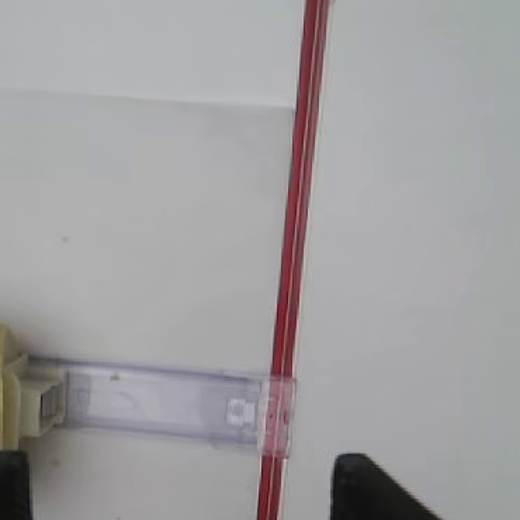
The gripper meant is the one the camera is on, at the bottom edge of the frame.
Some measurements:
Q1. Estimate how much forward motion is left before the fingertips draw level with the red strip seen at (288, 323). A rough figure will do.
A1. 20 centimeters.

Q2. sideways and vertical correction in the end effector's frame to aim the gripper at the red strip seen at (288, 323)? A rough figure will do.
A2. Right 5 centimeters; down 5 centimeters.

